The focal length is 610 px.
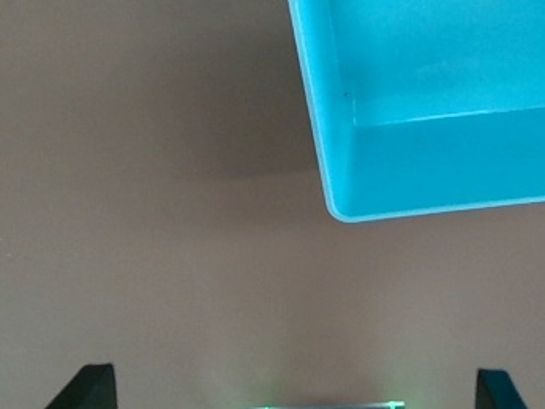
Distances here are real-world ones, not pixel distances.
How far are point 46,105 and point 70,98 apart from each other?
0.064 feet

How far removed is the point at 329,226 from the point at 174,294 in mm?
161

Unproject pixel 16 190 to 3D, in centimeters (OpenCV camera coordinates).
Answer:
(-20.4, -1.3, 51.6)

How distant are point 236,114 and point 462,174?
17.1 cm

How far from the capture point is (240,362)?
0.617m

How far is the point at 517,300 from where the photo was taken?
535 mm

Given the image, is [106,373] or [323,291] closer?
[106,373]

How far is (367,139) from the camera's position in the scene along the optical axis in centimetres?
43.5

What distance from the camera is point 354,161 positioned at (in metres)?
0.415

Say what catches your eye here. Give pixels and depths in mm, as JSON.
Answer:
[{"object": "box", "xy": [526, 161], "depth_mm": 377}]

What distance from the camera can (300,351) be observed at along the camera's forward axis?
1.969 ft

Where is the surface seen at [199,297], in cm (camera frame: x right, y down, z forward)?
(-6.4, 8.3, 57.0)

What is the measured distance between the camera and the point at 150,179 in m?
0.496

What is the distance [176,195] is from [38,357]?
0.844ft

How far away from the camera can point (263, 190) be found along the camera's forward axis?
19.34 inches

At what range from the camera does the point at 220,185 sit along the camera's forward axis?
0.492 metres

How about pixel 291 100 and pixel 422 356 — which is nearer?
pixel 291 100

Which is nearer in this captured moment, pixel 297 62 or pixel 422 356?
pixel 297 62
